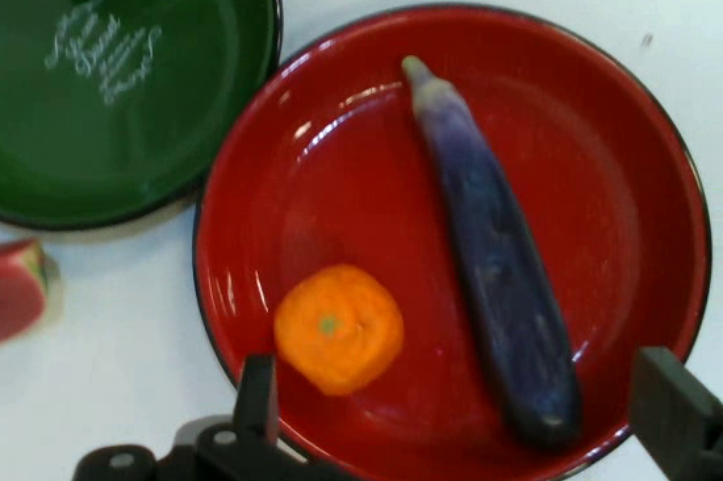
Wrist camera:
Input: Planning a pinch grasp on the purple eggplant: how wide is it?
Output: 4 cm
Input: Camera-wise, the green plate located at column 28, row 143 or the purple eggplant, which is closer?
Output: the purple eggplant
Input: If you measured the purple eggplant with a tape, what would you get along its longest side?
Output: 18 cm
